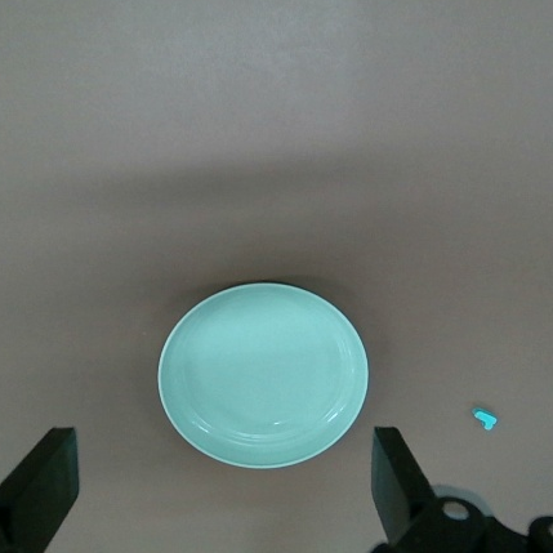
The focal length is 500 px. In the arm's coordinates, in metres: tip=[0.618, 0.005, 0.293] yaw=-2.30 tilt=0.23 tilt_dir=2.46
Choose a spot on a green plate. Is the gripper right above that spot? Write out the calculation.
Green plate: pixel (263, 366)
Going straight down, the gripper lands at: (241, 214)
Offset right in the image ≈ 0.017 m
Offset up in the image ≈ -0.151 m
Image right, in the arm's axes = (cos(yaw), sin(yaw)) = (cos(-2.30), sin(-2.30)) = (-0.666, -0.746)
Image up, in the arm's axes = (-sin(yaw), cos(yaw)) = (0.746, -0.666)
Move = offset right × image right + offset up × image up = 0.017 × (-0.666, -0.746) + (-0.151) × (0.746, -0.666) = (-0.124, 0.088) m
New position = tip + move = (0.618, 0.005) + (-0.124, 0.088) = (0.494, 0.093) m
Distance to move = √((-0.124)² + 0.088²) = 0.152 m
Lined up (within 0.02 m)? 0.152 ≥ 0.02, so no
